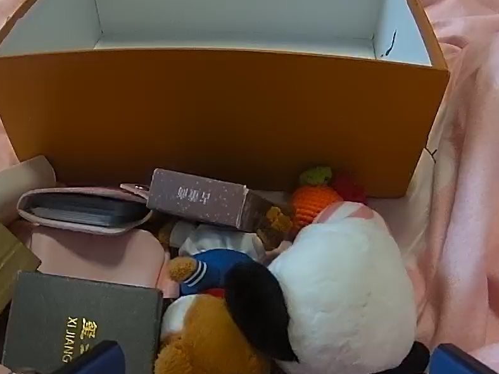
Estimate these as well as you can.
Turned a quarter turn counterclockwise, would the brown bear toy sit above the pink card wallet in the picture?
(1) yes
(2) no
1
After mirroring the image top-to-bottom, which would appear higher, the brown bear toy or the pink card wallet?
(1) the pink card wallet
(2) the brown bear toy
2
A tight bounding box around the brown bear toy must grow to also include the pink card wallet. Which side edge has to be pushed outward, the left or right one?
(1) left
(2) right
1
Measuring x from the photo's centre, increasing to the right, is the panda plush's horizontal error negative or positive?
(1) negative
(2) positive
2
